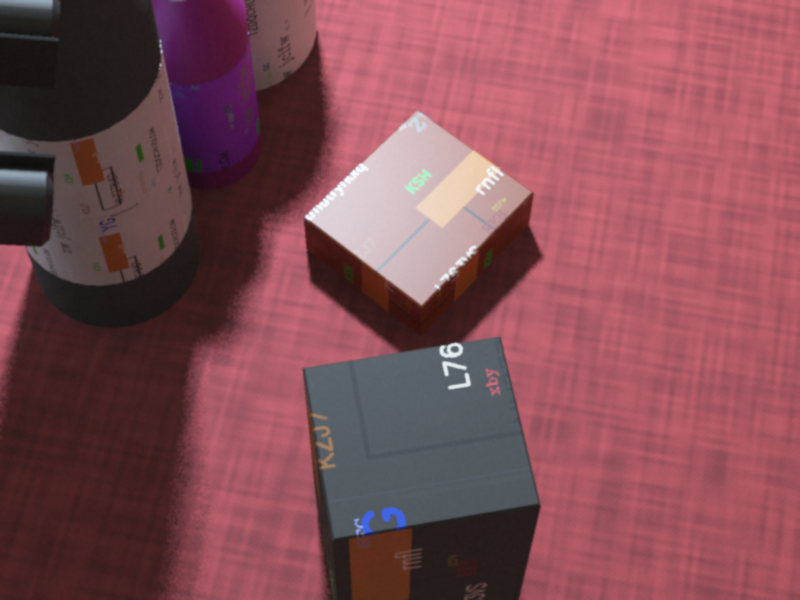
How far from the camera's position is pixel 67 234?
25.96 inches

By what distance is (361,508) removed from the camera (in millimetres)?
556

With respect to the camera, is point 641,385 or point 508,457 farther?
point 641,385

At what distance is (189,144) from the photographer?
28.87 inches

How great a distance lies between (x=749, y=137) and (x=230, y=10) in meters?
0.27

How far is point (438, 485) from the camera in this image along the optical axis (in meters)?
0.56

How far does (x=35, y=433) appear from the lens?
0.71 m

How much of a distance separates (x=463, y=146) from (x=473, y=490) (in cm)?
23.0

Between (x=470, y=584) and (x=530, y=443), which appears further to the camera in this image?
(x=530, y=443)

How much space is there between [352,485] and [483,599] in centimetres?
10.8

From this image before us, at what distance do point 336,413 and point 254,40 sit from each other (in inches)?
9.66

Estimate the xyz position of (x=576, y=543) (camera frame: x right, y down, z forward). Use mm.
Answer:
(75, 103, 685)

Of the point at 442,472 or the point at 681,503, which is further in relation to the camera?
the point at 681,503

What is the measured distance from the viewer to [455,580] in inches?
24.10

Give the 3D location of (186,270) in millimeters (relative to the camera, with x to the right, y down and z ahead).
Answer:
(-96, -13, 729)

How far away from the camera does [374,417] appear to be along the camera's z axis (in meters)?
0.57

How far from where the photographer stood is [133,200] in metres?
0.65
